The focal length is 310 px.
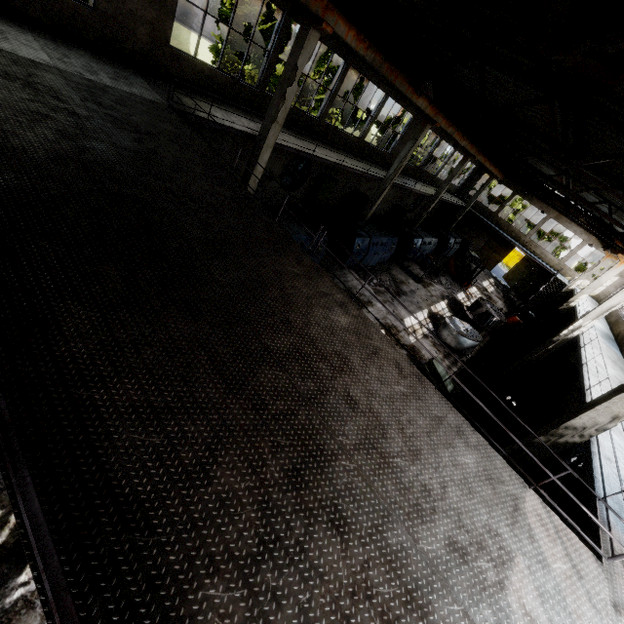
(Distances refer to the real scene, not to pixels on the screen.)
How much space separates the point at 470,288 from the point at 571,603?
85.9 feet

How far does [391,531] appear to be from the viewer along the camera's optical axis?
10.0 feet

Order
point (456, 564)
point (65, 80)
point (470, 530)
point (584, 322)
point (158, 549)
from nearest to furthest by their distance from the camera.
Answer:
point (158, 549) < point (456, 564) < point (470, 530) < point (65, 80) < point (584, 322)

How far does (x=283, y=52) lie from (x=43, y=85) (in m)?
16.7

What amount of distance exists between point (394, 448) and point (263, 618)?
221 centimetres

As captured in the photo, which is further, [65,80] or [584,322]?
[584,322]

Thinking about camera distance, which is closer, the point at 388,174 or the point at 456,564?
the point at 456,564

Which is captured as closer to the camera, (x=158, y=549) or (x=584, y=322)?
(x=158, y=549)

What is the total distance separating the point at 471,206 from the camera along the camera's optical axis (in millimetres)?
35844

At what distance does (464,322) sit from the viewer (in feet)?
56.4

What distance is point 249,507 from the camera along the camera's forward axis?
8.48ft

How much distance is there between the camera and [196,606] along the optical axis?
202 centimetres

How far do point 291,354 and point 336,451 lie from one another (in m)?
1.32

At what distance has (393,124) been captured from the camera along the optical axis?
3459 centimetres

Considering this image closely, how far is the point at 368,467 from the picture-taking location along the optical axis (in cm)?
346

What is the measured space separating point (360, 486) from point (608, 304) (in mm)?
16233

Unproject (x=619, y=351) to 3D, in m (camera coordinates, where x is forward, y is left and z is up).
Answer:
(16.81, -16.58, -2.13)

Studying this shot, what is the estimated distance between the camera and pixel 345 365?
14.8 feet

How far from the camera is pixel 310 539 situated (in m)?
2.64

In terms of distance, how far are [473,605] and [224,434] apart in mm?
2842

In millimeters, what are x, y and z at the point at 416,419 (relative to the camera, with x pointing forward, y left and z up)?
(4445, -1493, -1535)

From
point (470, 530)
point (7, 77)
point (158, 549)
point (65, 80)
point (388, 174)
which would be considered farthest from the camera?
point (388, 174)

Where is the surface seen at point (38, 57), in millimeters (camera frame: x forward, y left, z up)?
(6773, 5937, 5535)
